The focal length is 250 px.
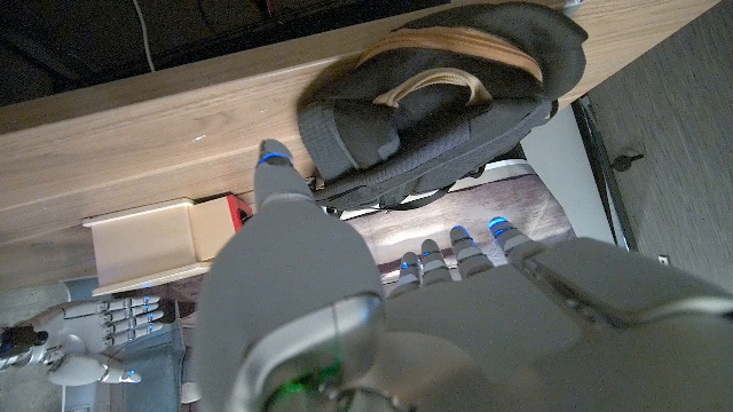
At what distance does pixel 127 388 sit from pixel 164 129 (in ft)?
3.276

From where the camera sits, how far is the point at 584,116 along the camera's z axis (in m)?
1.694

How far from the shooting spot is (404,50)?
0.189 meters

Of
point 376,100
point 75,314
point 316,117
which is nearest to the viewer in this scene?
point 376,100

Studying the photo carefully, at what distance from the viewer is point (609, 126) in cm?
158.9

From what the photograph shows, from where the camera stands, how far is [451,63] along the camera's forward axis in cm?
19.1

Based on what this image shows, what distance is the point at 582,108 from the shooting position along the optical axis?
5.597ft

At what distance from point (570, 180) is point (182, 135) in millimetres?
2154

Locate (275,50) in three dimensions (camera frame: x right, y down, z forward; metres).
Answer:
(-0.077, -0.128, 0.211)

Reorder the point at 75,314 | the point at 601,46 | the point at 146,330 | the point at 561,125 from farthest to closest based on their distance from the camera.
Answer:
1. the point at 561,125
2. the point at 146,330
3. the point at 75,314
4. the point at 601,46

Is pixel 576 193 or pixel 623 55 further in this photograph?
pixel 576 193

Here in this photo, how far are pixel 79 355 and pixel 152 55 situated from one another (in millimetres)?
1088

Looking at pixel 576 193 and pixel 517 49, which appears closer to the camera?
pixel 517 49

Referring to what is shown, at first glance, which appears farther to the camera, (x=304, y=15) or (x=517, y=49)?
(x=304, y=15)

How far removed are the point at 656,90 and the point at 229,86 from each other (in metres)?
2.028

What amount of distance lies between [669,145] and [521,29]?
1.849 metres

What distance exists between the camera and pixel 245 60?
0.209 meters

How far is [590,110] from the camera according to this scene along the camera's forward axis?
1685 millimetres

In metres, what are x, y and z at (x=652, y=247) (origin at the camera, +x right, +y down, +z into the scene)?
(1.693, 0.160, 1.512)

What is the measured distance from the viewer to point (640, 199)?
1516mm

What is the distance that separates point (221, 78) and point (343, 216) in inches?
25.06

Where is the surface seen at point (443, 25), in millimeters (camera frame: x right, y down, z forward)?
(56, -130, 186)

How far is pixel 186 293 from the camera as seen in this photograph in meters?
0.808
